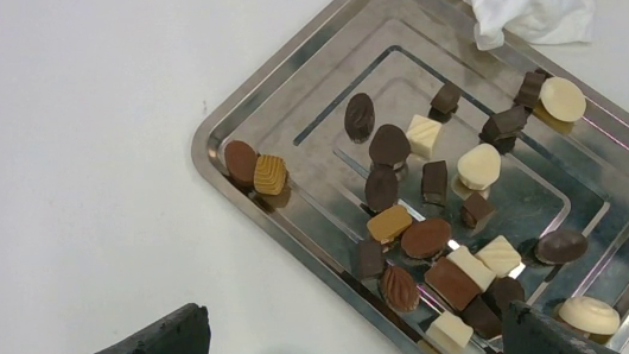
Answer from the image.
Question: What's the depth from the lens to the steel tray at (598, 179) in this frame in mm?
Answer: ~396 mm

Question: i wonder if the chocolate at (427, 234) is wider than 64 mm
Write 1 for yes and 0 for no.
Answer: 0

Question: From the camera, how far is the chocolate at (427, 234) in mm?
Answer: ~371 mm

